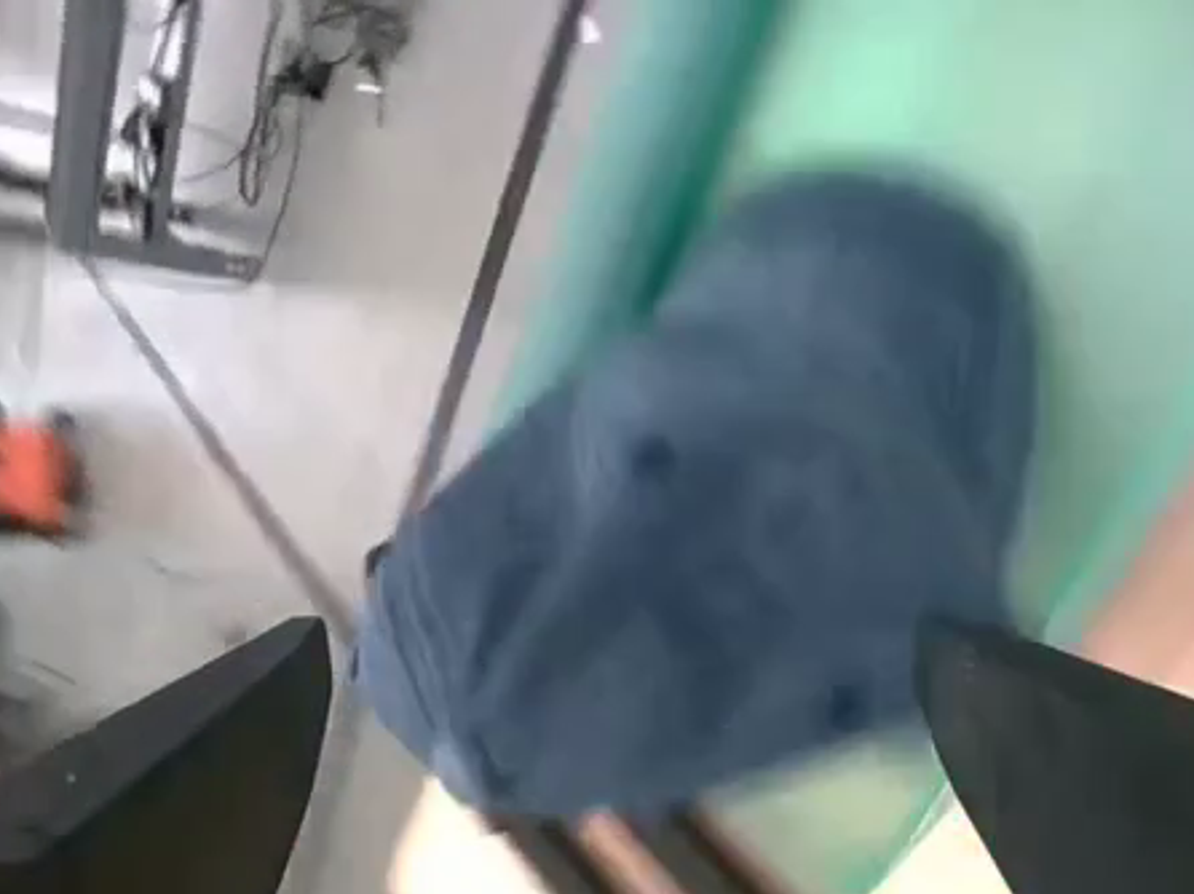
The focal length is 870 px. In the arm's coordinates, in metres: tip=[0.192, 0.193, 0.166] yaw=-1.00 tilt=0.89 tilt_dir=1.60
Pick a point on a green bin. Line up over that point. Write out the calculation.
Green bin: pixel (1168, 244)
Spot straight below the gripper: (865, 610)
Error right in the picture: about 0.030 m
Error up in the picture: about 0.084 m
Picture right, in the arm's axes = (cos(yaw), sin(yaw)) = (cos(-1.00), sin(-1.00)) = (0.540, -0.841)
Picture up, in the arm's axes = (-sin(yaw), cos(yaw)) = (0.841, 0.540)
Move = error right * picture right + error up * picture up = 0.030 * (0.540, -0.841) + 0.084 * (0.841, 0.540) = (0.087, 0.020) m
Goal = tip + move = (0.192, 0.193) + (0.087, 0.020) = (0.279, 0.213) m
Length of the move = sqrt(0.087^2 + 0.020^2) = 0.089 m
Lined up before moving (within 0.02 m)? 0.089 >= 0.02, so no
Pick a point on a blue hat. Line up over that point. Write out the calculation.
Blue hat: pixel (740, 509)
Spot straight below the gripper: (865, 610)
Error right in the picture: about -0.016 m
Error up in the picture: about 0.018 m
Picture right, in the arm's axes = (cos(yaw), sin(yaw)) = (cos(-1.00), sin(-1.00)) = (0.540, -0.841)
Picture up, in the arm's axes = (-sin(yaw), cos(yaw)) = (0.841, 0.540)
Move = error right * picture right + error up * picture up = -0.016 * (0.540, -0.841) + 0.018 * (0.841, 0.540) = (0.006, 0.023) m
Goal = tip + move = (0.192, 0.193) + (0.006, 0.023) = (0.198, 0.216) m
Length of the move = sqrt(0.006^2 + 0.023^2) = 0.024 m
Lined up before moving (within 0.02 m)? 0.024 >= 0.02, so no
